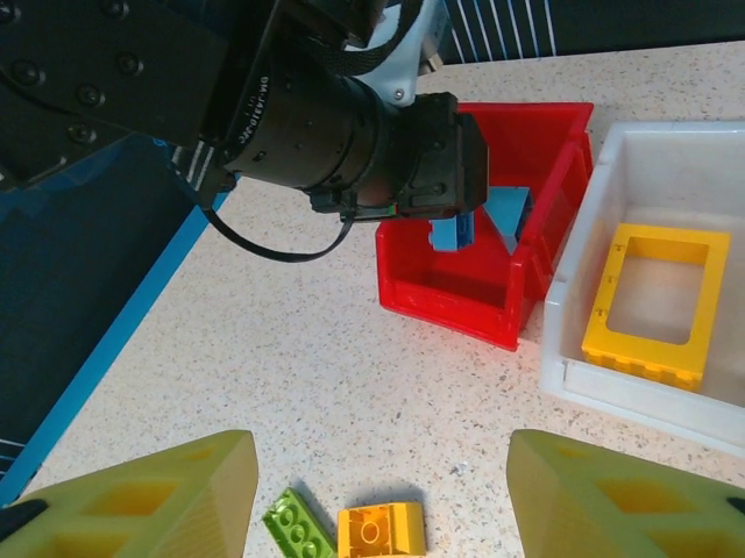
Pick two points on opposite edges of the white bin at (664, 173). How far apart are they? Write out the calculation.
Actual size: about 18.7 cm
Opposite edges: (643, 123), (643, 422)
Size in the image = 422 - 123 = 299 px
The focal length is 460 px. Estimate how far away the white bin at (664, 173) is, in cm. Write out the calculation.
Depth = focal length * actual size / size in the image = 460 * 18.7 / 299 = 28.8 cm
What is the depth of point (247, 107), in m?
0.156
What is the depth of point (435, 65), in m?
0.261
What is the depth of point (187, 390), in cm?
47.9
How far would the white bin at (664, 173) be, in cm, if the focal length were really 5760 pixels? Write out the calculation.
Depth = focal length * actual size / size in the image = 5760 * 18.7 / 299 = 360.2 cm
